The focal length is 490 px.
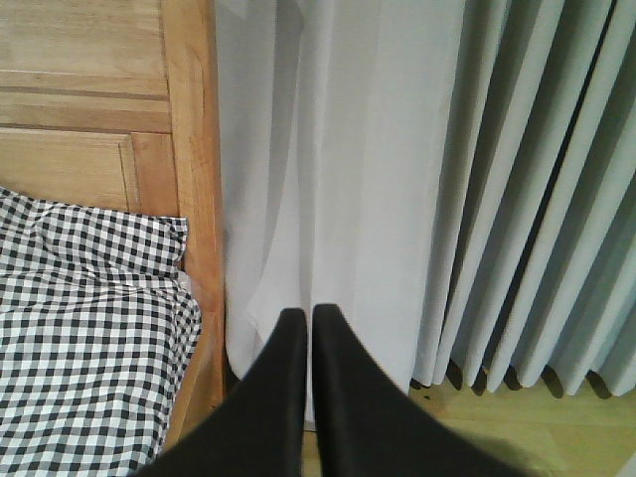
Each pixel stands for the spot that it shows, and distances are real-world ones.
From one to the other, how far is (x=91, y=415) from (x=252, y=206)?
46.7cm

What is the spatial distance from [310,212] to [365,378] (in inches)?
31.66

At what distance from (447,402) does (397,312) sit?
17.31 inches

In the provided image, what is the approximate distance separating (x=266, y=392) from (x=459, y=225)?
1016 mm

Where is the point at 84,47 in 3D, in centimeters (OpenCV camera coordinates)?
(-32.0, -24.6, 71.7)

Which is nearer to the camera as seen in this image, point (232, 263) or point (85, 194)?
point (85, 194)

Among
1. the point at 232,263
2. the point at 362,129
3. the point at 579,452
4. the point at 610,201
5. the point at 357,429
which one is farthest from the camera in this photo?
the point at 579,452

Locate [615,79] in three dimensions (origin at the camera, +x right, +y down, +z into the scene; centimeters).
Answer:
(60.3, -27.2, 97.2)

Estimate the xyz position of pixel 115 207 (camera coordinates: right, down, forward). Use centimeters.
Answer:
(-32.3, -1.8, 83.9)

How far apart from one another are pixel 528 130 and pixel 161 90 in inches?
28.28

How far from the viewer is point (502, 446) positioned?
118.8 cm

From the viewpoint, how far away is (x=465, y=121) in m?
0.947

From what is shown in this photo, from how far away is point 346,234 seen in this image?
0.935m

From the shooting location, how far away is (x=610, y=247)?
1.135 meters

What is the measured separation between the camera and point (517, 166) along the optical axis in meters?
1.042

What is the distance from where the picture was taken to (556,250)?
3.752ft

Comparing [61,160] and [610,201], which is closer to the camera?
[61,160]

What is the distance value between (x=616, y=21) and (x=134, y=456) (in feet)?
3.186

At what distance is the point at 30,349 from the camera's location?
635 mm

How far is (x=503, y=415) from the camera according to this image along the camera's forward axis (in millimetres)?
1265

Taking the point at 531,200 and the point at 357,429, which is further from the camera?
the point at 531,200

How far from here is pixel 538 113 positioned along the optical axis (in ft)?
3.228

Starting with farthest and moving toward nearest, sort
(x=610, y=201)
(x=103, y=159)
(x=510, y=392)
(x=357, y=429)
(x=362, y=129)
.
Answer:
(x=510, y=392), (x=610, y=201), (x=362, y=129), (x=103, y=159), (x=357, y=429)
